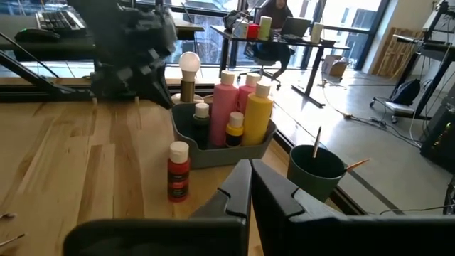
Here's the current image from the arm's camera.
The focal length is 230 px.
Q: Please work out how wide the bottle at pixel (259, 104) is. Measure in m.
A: 0.05 m
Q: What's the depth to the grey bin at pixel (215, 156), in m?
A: 0.44 m
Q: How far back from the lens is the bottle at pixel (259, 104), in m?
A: 0.43 m
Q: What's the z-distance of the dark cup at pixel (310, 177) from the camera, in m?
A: 0.31 m
